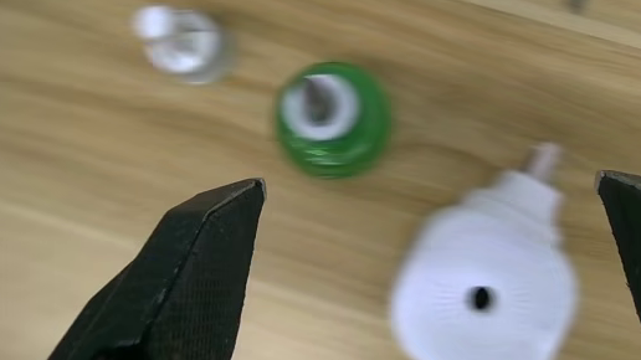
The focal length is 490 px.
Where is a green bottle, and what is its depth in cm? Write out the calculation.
Location: (332, 107)
Endpoints: (333, 62), (333, 178)
Apparent size = 178 - 62 = 116 px
True size ~ 4.4 cm
Distance from the camera = focal length * true size / apparent size = 490 * 4.4 / 116 = 18.6 cm
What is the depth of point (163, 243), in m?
0.069
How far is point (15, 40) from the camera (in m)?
0.204
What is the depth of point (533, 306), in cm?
15.1
